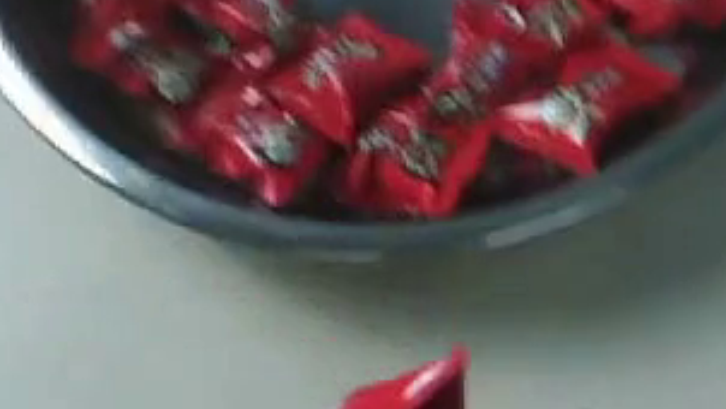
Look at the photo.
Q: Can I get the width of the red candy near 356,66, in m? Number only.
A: 0.033
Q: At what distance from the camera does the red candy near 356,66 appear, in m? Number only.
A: 0.302
